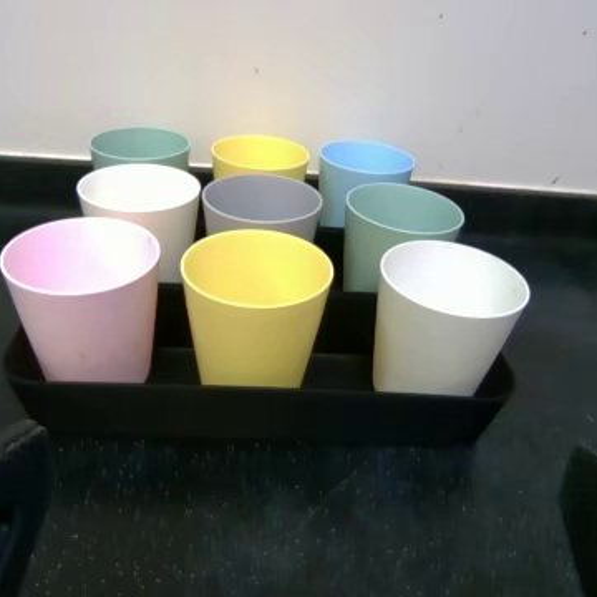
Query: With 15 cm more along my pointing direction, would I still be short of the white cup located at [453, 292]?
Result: yes
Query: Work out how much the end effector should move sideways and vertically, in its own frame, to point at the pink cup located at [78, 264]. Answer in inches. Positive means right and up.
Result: -4.7, -1.5
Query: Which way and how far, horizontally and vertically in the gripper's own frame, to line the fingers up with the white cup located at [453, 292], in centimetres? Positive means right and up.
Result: 8.4, -5.6
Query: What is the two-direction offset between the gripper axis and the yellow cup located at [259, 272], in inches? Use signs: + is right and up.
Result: -0.9, -1.8
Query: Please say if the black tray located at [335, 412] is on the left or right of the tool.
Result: right
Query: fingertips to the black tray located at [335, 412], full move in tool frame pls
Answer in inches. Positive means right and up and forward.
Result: 0.7, -3.8, 5.8
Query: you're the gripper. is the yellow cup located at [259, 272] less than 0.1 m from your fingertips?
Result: no
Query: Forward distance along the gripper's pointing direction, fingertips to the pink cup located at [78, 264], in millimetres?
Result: 187
